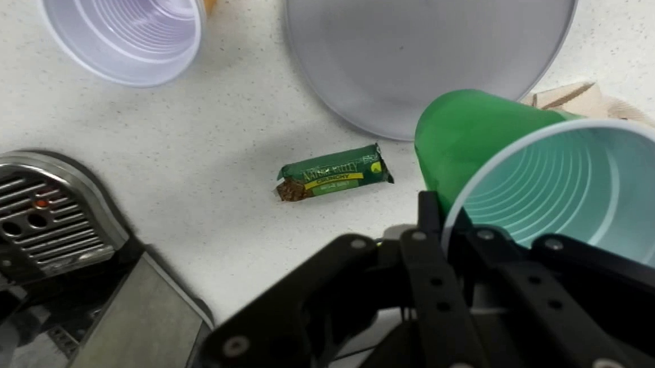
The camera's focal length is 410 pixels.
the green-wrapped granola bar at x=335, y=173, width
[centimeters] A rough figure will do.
Best guess: 4 centimeters.
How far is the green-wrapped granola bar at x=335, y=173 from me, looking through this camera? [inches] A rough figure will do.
It's about 18 inches away.
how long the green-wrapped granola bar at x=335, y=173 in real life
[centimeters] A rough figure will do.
Looks like 12 centimeters.
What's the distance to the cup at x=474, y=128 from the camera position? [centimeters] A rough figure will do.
It's about 16 centimeters away.
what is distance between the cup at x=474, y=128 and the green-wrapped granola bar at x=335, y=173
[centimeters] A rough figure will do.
approx 31 centimeters
